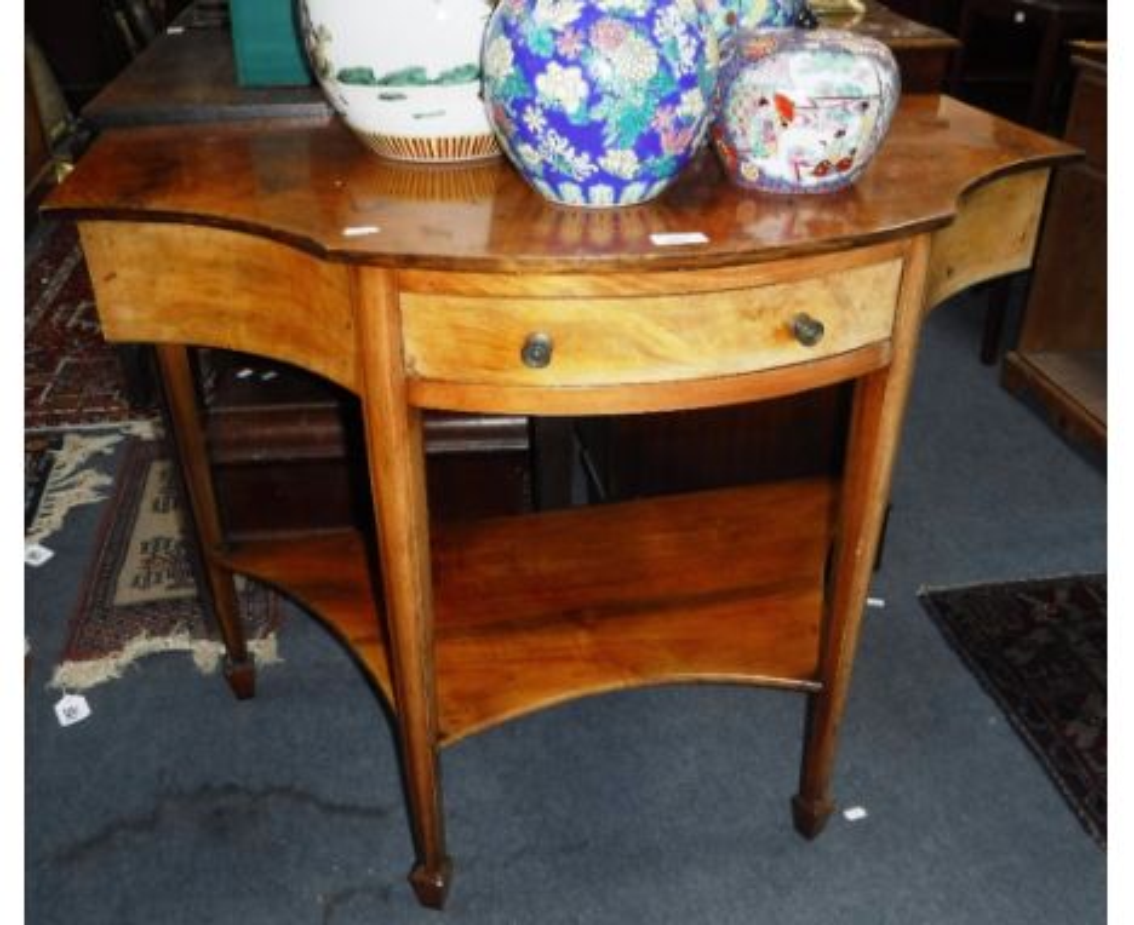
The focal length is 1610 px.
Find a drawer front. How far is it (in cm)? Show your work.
Pixel: (645, 332)
Edge pixels: (408, 347), (892, 313)
Size in pixels = √((892 − 408)² + (347 − 313)²) = 485 px
Physical size ≈ 44.4 cm
Distance = focal length × physical size ÷ size in pixels = 1610 × 44.4 ÷ 485 = 147.4 cm
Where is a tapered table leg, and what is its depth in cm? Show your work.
Pixel: (405, 570)
Edge pixels: (376, 269), (434, 904)
Size in pixels = √((434 − 376)² + (904 − 269)²) = 638 px
Physical size ≈ 64.1 cm
Distance = focal length × physical size ÷ size in pixels = 1610 × 64.1 ÷ 638 = 161.8 cm
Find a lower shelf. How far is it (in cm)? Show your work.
Pixel: (590, 596)
Edge pixels: (231, 567), (822, 582)
Size in pixels = √((822 − 231)² + (582 − 567)²) = 591 px
Physical size ≈ 75.6 cm
Distance = focal length × physical size ÷ size in pixels = 1610 × 75.6 ÷ 591 = 205.9 cm
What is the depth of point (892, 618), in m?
2.451
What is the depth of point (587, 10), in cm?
140.3
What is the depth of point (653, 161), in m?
1.463
